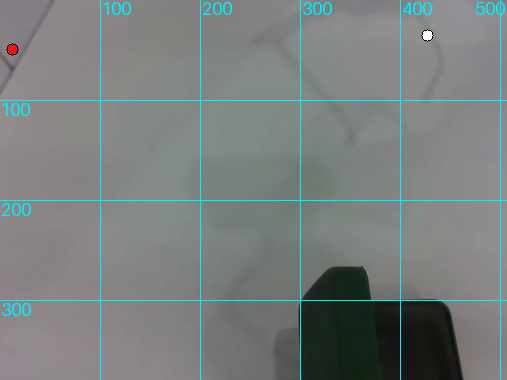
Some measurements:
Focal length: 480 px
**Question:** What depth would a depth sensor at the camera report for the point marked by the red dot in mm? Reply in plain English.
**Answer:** 454 mm or so.

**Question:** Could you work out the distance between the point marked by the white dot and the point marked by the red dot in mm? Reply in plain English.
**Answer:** About 372 mm, straight-line.

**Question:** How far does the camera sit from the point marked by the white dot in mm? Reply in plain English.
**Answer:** 406 mm or so.

